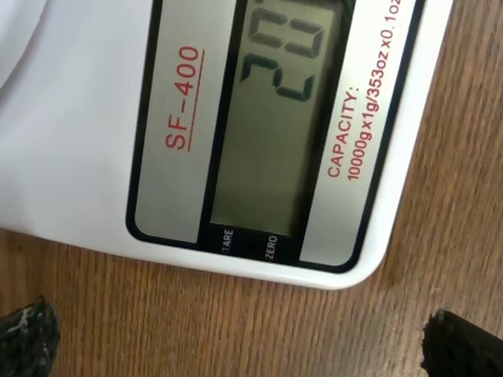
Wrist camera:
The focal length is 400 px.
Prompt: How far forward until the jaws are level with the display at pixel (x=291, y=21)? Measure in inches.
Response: 0.8

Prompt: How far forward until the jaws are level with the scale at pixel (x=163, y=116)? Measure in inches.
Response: 0.6

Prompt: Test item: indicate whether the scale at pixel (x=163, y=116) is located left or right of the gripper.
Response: left

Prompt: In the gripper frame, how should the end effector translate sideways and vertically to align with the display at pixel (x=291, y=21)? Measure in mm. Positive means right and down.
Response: 10, -68

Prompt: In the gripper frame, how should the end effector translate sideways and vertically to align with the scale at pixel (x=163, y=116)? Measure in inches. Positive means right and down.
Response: -0.7, -1.9

